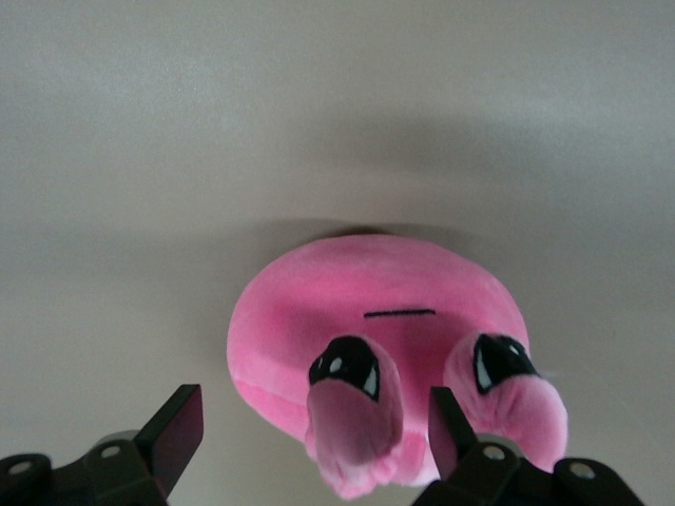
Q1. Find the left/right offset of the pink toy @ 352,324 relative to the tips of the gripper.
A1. Right 0.6 in.

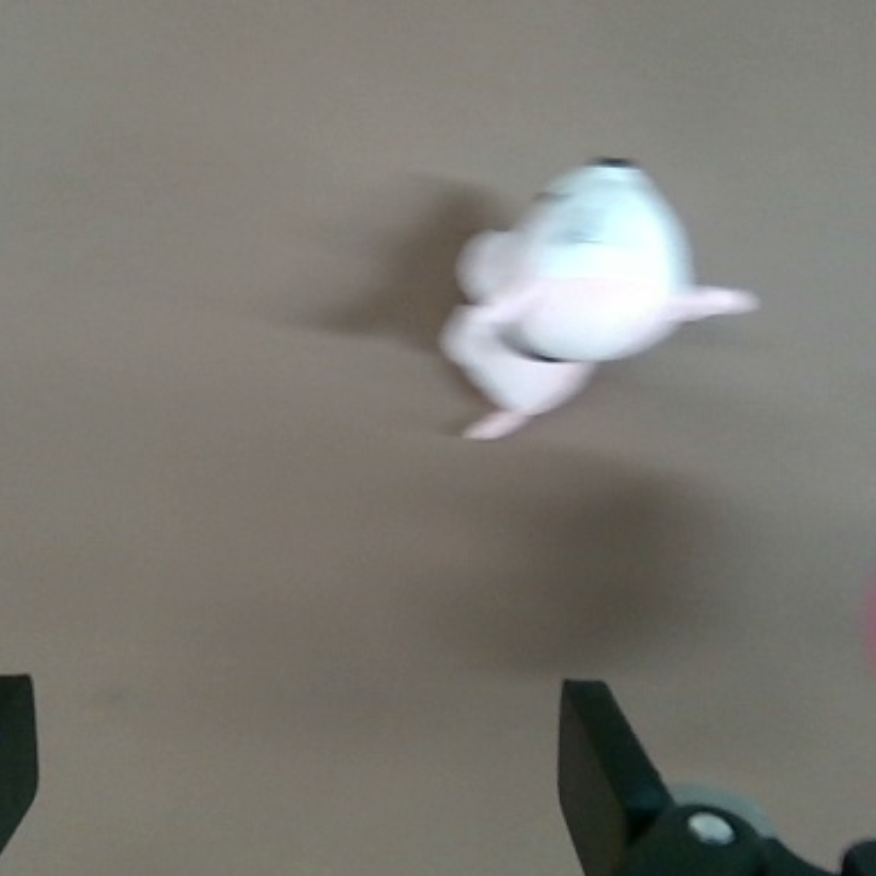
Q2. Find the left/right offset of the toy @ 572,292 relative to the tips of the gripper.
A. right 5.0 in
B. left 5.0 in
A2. A

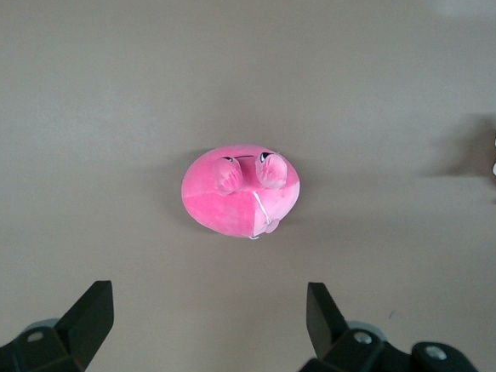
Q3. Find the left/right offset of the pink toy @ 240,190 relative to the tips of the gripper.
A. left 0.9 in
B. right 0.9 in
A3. B

